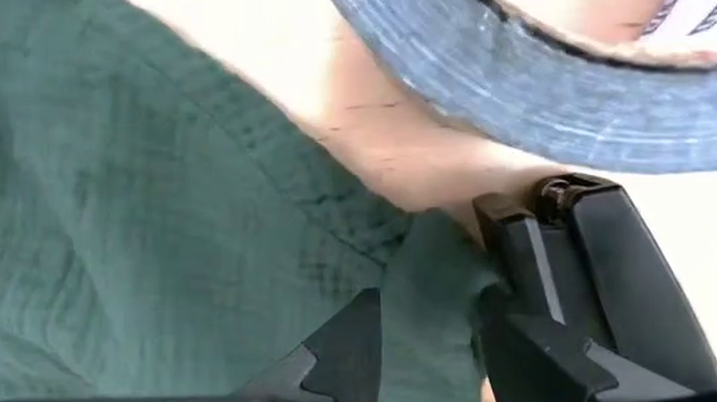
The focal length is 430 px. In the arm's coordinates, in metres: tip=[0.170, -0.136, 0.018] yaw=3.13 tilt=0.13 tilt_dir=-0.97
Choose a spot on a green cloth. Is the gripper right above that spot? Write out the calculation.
Green cloth: pixel (178, 235)
Going straight down, the gripper lands at: (435, 280)
Offset right in the image ≈ -0.079 m
Offset up in the image ≈ 0.011 m
Image right, in the arm's axes = (cos(yaw), sin(yaw)) = (cos(3.13), sin(3.13)) = (-1.000, 0.012)
Image up, in the arm's axes = (-sin(yaw), cos(yaw)) = (-0.012, -1.000)
Move = offset right · image right + offset up · image up = -0.079 · (-1.000, 0.012) + 0.011 · (-0.012, -1.000) = (0.079, -0.012) m
New position = tip + move = (0.170, -0.136) + (0.079, -0.012) = (0.249, -0.148) m
Distance to move = √(0.079² + (-0.012)²) = 0.080 m
Lined up (within 0.02 m)? 0.080 ≥ 0.02, so no
